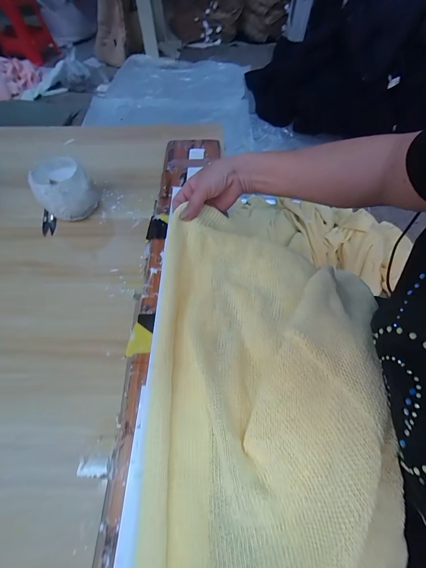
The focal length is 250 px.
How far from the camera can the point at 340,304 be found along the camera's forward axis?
0.951ft

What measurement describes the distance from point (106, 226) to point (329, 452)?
0.443 m

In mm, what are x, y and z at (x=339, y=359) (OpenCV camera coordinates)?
(120, 71, 241)

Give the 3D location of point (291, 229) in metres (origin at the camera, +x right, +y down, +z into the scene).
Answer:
(0.349, -0.245, 1.122)

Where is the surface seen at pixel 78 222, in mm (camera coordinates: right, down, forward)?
(-243, -111, 445)

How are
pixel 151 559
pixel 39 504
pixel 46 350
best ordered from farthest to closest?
pixel 46 350
pixel 39 504
pixel 151 559

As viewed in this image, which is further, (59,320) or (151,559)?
(59,320)

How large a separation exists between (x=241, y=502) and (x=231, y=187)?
368mm

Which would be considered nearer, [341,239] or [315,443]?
[315,443]

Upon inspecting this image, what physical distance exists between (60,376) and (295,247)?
3.210 feet

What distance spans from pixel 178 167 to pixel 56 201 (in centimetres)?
23.5

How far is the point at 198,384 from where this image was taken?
0.291 m

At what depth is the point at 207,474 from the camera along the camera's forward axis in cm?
25.4

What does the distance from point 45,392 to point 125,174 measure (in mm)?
419

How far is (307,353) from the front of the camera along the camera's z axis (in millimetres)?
248

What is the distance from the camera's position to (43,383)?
310 mm

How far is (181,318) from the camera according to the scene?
330mm

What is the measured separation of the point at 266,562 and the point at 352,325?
226mm

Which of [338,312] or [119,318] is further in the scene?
[119,318]

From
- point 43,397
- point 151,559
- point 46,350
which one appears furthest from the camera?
point 46,350

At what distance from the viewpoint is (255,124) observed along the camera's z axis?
1948mm

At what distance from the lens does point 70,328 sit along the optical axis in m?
0.346

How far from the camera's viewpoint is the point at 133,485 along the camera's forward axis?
247 mm
